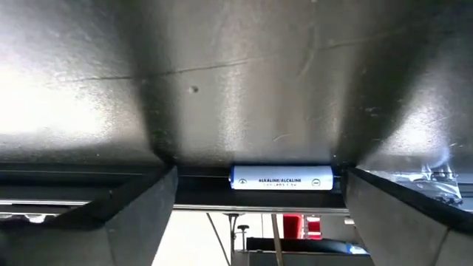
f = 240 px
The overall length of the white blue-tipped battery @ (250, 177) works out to 5 cm.
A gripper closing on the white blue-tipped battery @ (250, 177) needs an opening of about 1 cm.
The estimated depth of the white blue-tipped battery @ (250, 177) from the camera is 11 cm.
